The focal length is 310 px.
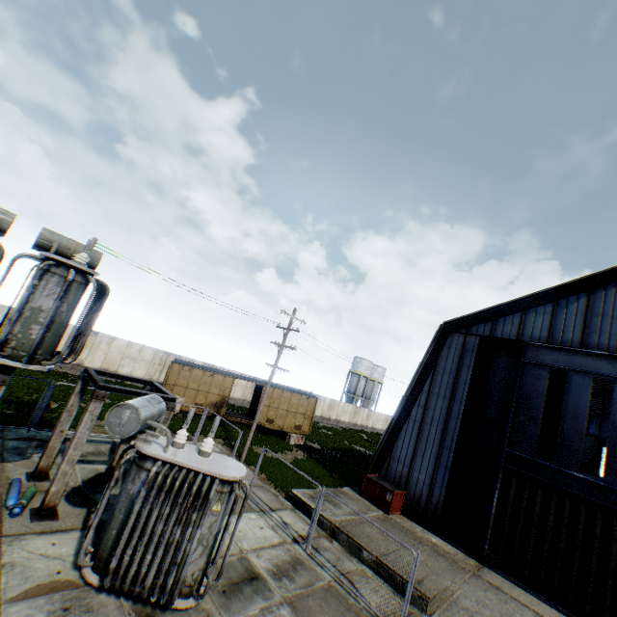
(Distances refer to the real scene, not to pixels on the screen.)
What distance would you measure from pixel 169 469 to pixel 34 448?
818 centimetres

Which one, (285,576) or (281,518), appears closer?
(285,576)

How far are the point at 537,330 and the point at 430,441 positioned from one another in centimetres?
819

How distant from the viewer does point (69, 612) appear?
20.0 ft

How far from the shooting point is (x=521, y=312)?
1680 cm

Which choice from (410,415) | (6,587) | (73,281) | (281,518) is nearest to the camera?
(6,587)

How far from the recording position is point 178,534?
6.78 m

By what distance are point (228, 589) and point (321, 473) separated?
13.5 meters

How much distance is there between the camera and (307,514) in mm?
13719

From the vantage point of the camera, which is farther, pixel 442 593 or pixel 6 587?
pixel 442 593

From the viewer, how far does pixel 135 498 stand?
7246 millimetres

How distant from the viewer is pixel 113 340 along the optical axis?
26.0m

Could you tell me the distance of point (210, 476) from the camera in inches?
296

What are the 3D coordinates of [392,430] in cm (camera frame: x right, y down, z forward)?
(519, 750, 1897)

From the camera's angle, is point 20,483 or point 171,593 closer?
point 171,593

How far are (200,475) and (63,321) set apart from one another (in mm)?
5433

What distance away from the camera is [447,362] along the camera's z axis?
60.2ft

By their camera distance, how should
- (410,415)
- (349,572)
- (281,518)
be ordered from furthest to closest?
(410,415) > (281,518) > (349,572)

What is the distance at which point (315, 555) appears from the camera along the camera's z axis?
34.8 ft

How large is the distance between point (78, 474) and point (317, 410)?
36.2m

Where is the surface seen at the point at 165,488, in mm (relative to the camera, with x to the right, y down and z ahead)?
(-3187, 4002, 6867)

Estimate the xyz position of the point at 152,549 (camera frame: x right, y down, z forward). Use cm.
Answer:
(-336, 522, 666)

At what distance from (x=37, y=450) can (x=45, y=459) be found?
2.33 m
